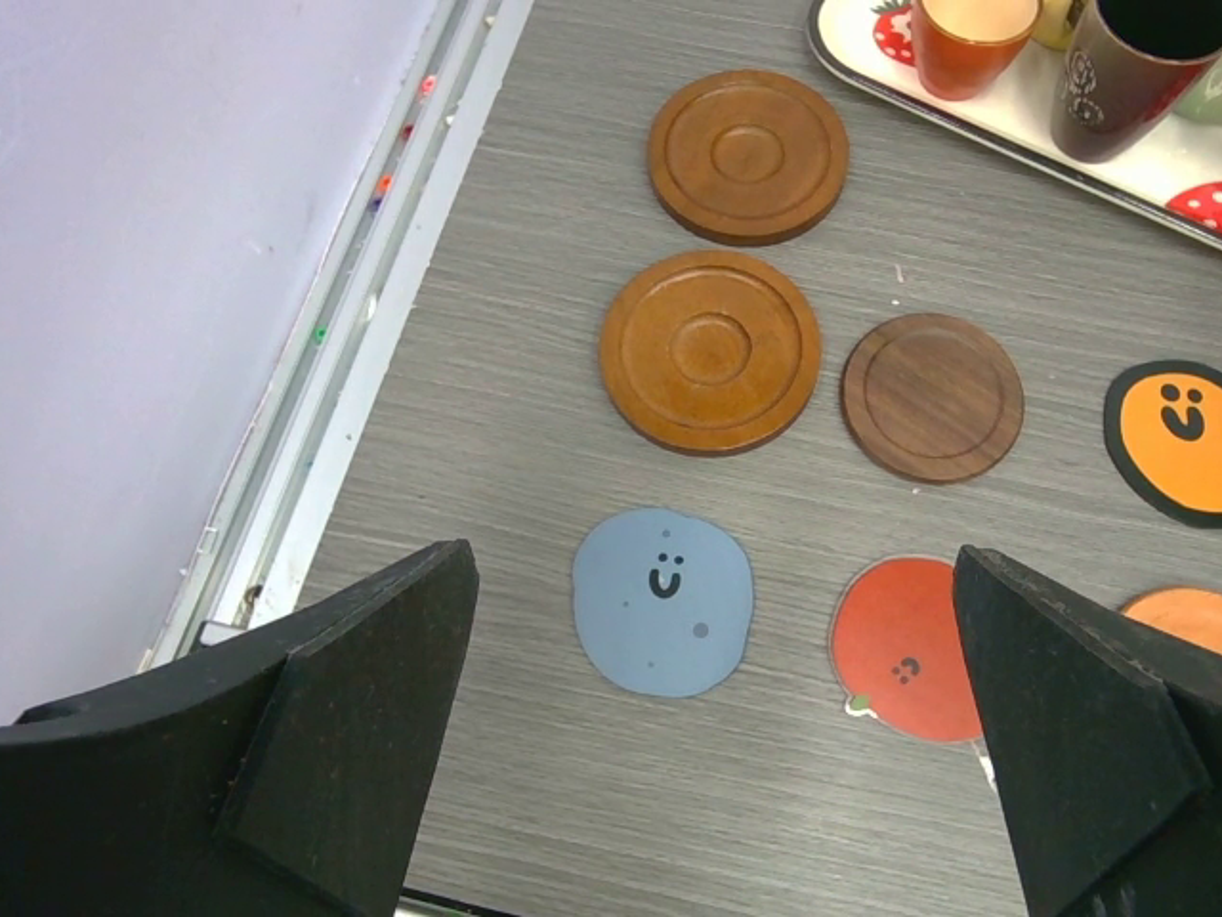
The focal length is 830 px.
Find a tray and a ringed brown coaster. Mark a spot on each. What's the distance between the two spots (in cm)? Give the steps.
Tray: at (1201, 170), depth ≈ 45.0 cm
Ringed brown coaster: at (747, 134), depth ≈ 45.2 cm
Offset across the image ≈ 25.1 cm
Depth offset = 45.2 − 45.0 = 0.2 cm
Straight-line distance = √(offset across the image² + depth offset²) = √(25.1² + 0.2²) = 25.1 cm
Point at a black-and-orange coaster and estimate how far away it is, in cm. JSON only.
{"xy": [1190, 440], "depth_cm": 40.0}
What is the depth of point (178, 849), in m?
0.069
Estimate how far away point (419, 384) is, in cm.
41.0
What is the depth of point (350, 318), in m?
0.439
